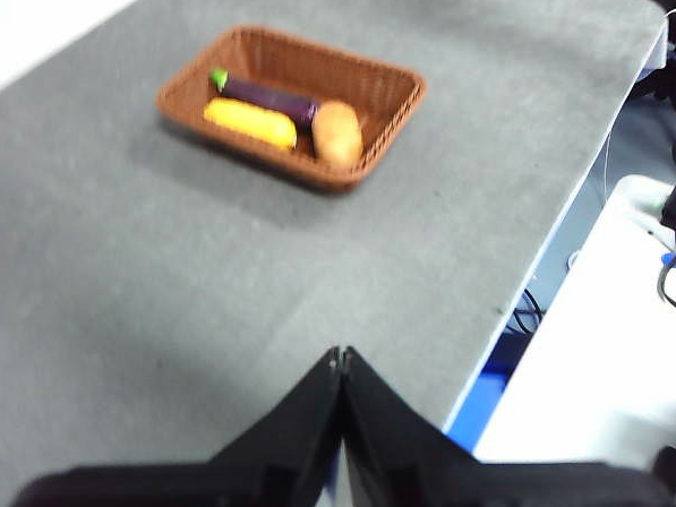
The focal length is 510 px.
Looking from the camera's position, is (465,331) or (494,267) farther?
(494,267)

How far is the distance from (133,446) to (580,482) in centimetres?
46.3

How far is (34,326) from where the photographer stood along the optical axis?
1.709ft

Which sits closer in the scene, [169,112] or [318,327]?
[318,327]

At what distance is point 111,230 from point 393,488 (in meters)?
0.584

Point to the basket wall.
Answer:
(391, 122)

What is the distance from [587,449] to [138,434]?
0.383 m

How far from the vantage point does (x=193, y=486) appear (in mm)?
54

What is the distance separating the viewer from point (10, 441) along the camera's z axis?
45.5 cm

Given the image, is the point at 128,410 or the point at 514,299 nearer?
the point at 128,410

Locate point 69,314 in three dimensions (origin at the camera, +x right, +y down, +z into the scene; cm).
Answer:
(-27.3, 6.2, 52.7)

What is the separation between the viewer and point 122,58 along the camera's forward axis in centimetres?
77.3

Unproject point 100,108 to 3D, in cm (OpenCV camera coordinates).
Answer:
(-32.5, -19.9, 71.2)

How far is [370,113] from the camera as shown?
26.69 inches

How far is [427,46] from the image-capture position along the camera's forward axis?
29.19 inches

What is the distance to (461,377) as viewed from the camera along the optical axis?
460 millimetres

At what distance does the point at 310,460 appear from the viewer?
0.084 metres

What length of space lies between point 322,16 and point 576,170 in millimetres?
456
